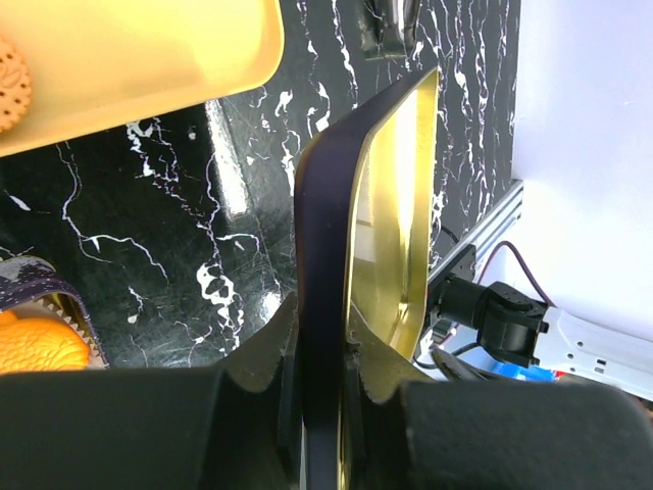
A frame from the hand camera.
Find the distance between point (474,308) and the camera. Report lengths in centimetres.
53.3 centimetres
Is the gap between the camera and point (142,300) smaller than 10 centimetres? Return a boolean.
False
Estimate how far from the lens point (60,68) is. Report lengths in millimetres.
196 millimetres
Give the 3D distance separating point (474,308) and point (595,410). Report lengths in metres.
0.536 metres
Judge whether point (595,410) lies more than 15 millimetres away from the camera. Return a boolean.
True
